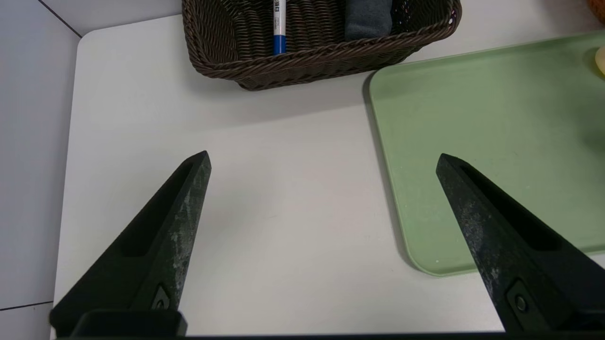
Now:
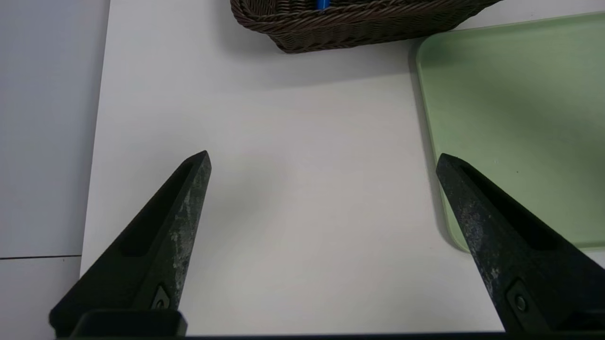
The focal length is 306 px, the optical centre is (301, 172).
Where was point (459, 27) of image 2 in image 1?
[405, 61]
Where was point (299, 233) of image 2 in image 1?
[269, 263]
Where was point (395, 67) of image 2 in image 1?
[350, 98]
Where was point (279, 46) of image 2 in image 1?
[240, 85]
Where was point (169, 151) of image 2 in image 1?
[140, 190]
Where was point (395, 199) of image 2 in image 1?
[356, 223]
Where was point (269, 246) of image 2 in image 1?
[240, 277]
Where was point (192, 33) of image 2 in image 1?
[158, 74]
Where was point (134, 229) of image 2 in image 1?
on the gripper
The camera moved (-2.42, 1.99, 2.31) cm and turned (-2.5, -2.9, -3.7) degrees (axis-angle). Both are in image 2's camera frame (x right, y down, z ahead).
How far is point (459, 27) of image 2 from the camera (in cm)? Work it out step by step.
In image 1: (405, 61)
Lens distortion: small
Corrected for the turn = (405, 61) rotated by (2.5, 2.9, 3.7) degrees = (432, 51)
Disparity in x = 432 − 459 = -27 px
Pixels from centre = 432 − 301 = 131 px
Depth = (focal length × move right − pixels from centre × move ahead) / disparity = (306 × (-2.42) − 131 × 2.31) / (-27) = (-740.52 − 302.61) / (-27) = -1043.13 / (-27) = 38.6 cm
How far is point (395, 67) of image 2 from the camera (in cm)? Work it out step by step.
In image 1: (350, 98)
Lens distortion: small
Corrected for the turn = (350, 98) rotated by (2.5, 2.9, 3.7) degrees = (372, 87)
Disparity in x = 372 − 395 = -23 px
Pixels from centre = 372 − 301 = 71 px
Depth = (focal length × move right − pixels from centre × move ahead) / disparity = (306 × (-2.42) − 71 × 2.31) / (-23) = (-740.52 − 164.01) / (-23) = -904.53 / (-23) = 39.3 cm
